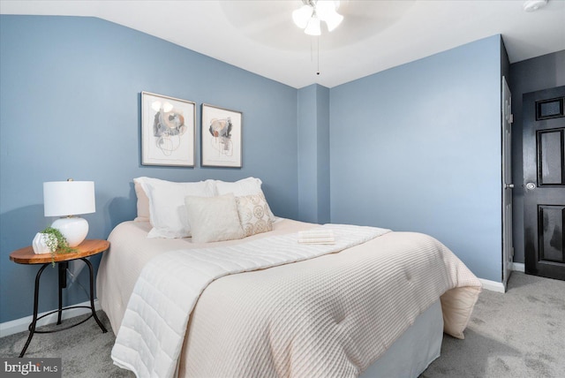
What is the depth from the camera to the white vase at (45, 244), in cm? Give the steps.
Opposite edges: (32, 243), (56, 243)
Physical span parallel to the image plane ≈ 15.5 cm
Apparent span = 56 - 32 = 24 px
Focal length ≈ 260 px
Distance from the camera = focal length × physical span / apparent span = 260 × 15.5 / 24 = 167.9 cm
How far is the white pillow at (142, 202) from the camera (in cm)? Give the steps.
Opposite edges: (137, 179), (141, 221)
Physical span parallel to the image plane ≈ 36.1 cm
Apparent span = √((141 - 137)² + (221 - 179)²) = 42 px
Distance from the camera = focal length × physical span / apparent span = 260 × 36.1 / 42 = 223.5 cm
